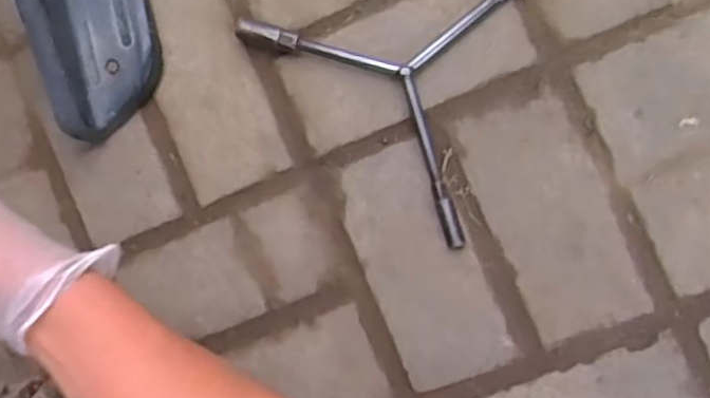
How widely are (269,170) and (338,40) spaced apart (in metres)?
0.12

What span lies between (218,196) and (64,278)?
0.803ft

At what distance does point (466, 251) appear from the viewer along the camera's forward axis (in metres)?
0.52

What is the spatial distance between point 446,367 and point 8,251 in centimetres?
34.1

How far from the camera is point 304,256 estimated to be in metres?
0.53

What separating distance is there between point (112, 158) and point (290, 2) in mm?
194

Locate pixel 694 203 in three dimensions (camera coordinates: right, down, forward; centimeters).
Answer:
(23.8, 0.2, 50.3)

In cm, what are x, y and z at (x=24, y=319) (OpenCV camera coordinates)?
(-14.7, 5.4, 28.8)

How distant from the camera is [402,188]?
1.697 feet

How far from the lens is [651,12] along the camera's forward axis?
1.635 ft

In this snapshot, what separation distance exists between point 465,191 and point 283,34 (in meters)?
0.18

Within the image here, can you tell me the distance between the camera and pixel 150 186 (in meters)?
0.53

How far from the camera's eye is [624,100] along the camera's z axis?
50.3 centimetres

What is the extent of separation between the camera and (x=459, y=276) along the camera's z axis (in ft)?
1.70

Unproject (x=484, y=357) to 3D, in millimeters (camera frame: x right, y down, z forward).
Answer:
(95, 117, 520)

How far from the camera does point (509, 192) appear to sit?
509 mm

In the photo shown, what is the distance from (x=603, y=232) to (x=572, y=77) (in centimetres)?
11.5

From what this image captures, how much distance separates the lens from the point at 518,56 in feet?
1.66
